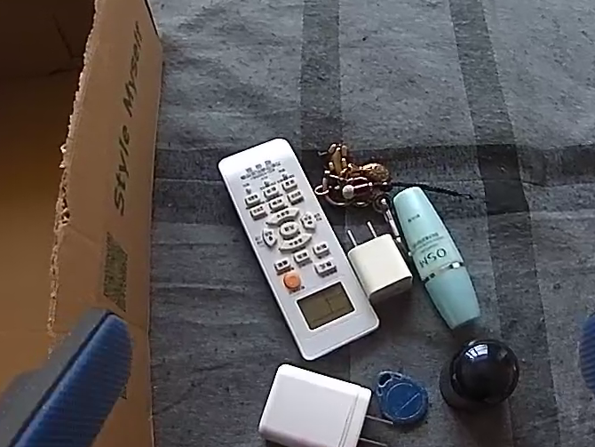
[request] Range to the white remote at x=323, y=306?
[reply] 295 millimetres
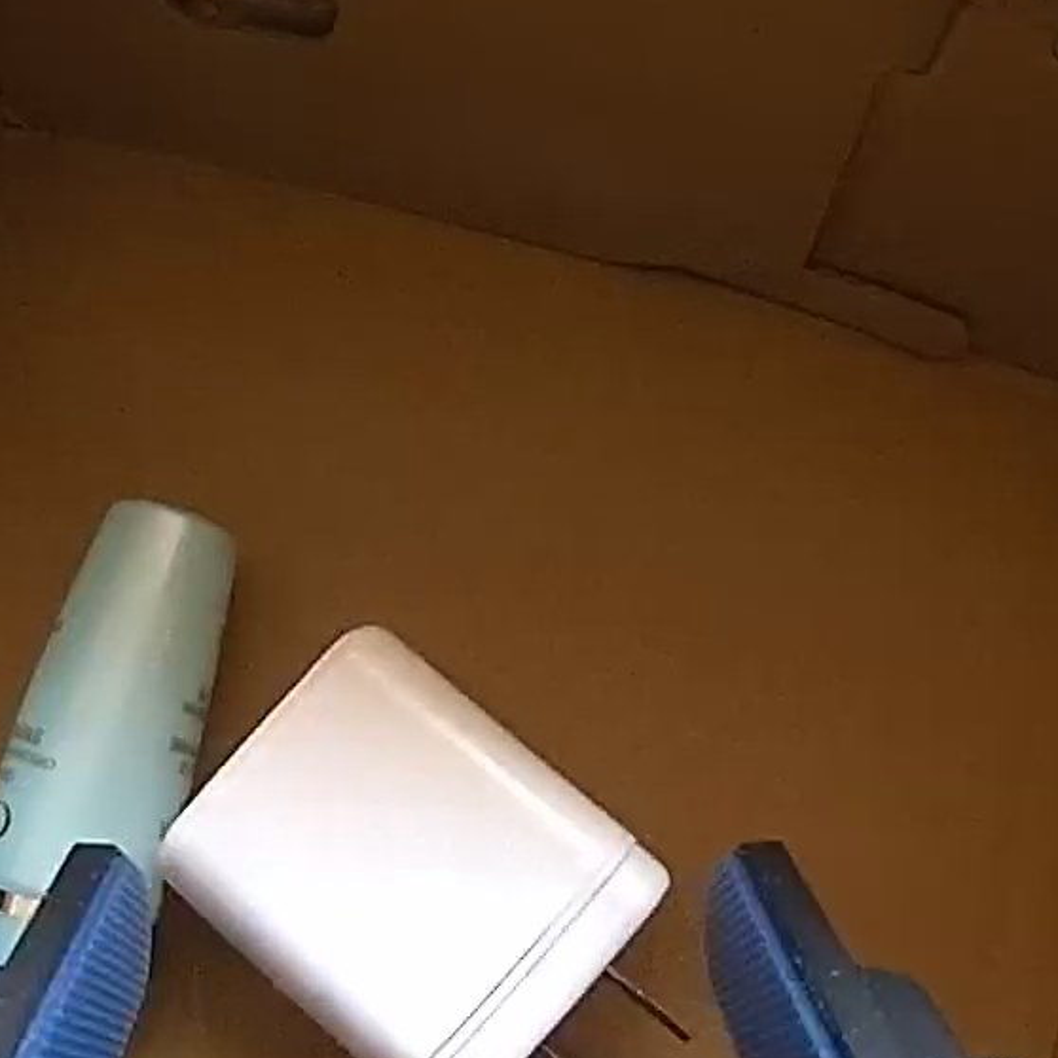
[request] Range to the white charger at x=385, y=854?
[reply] 132 millimetres
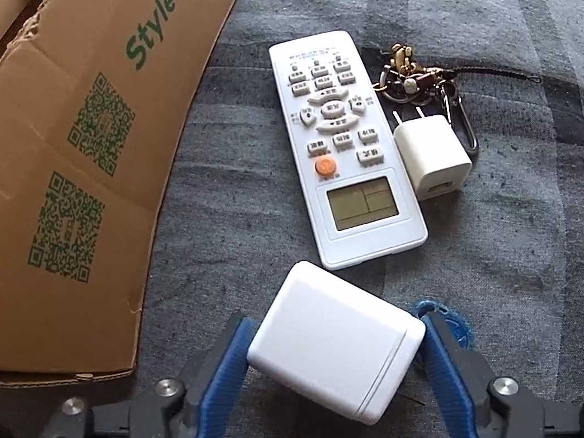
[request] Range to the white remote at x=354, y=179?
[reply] 150 millimetres
